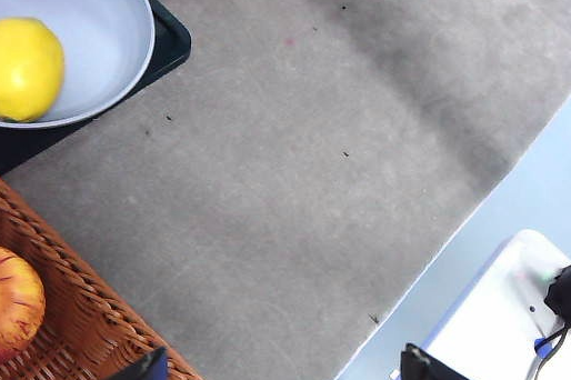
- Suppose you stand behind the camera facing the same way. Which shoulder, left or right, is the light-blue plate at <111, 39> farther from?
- Right.
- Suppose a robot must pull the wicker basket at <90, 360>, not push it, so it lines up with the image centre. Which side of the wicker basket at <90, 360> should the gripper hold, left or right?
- Right.
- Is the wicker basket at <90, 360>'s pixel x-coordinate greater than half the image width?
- No.
